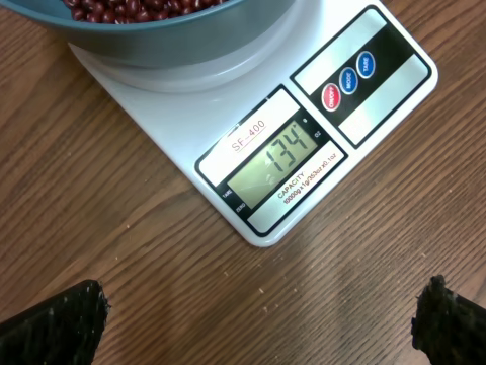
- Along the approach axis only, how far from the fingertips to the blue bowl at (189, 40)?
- 6.1 cm
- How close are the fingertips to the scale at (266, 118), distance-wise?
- 11.0 cm
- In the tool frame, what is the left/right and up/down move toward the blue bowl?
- 2.8 cm to the left; 6.7 cm up
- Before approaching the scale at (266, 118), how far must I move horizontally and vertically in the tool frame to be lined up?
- 0.1 cm to the right; 2.5 cm up
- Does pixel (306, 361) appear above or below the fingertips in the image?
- below
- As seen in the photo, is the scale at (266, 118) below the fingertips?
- no
